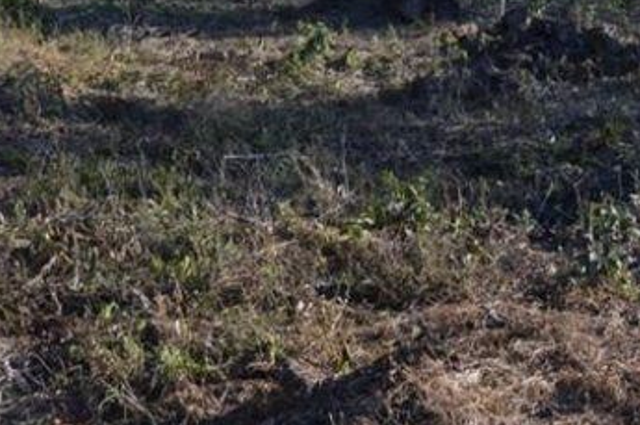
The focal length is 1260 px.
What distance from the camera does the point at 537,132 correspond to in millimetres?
6345

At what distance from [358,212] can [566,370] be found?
1.64 m

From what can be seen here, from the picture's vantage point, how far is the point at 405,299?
435cm

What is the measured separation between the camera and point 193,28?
1053 centimetres

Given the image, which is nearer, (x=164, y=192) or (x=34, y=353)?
(x=34, y=353)

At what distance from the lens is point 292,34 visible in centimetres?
1035

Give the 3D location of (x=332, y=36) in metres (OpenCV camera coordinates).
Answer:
(0.10, -1.33, 9.46)

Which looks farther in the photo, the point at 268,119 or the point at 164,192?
the point at 268,119

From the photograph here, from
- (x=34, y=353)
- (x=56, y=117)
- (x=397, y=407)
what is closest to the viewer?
(x=397, y=407)

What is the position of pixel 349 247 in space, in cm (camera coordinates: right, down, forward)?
(11, 13, 466)

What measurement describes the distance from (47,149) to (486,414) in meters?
3.27

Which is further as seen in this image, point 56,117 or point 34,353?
point 56,117

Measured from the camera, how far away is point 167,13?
11.4m

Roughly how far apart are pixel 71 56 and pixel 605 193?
4.27 m

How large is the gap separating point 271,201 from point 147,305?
1.15 metres

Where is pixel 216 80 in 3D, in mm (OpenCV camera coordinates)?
(-644, -821, 7888)

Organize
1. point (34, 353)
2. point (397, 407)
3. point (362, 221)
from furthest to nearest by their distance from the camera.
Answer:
point (362, 221)
point (34, 353)
point (397, 407)

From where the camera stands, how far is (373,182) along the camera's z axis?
550 centimetres

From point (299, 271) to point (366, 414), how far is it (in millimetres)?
1301

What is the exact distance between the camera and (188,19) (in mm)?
11115

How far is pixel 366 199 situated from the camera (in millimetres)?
5233

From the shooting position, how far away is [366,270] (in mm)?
4512

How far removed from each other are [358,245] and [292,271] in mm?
304
